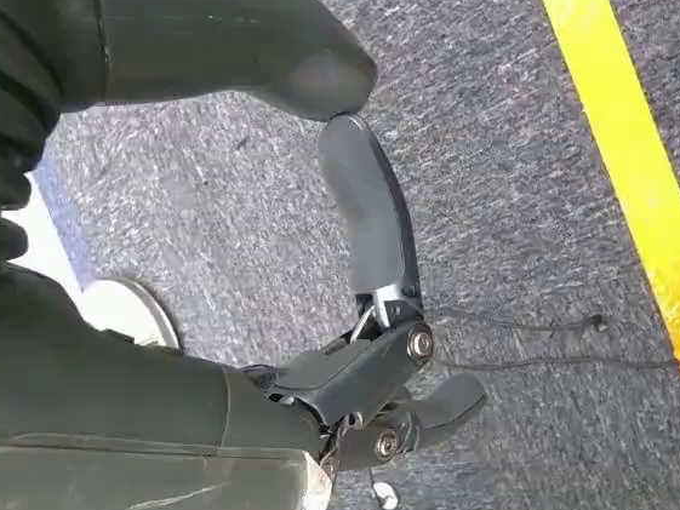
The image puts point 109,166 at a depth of 112.4 centimeters.
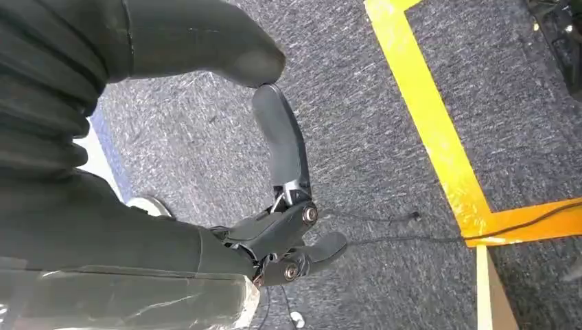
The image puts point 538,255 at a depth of 54.6 centimeters.
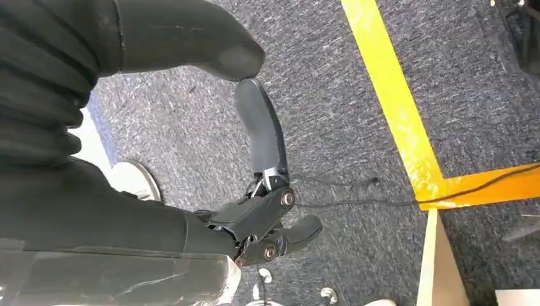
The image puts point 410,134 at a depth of 58.8 centimeters.
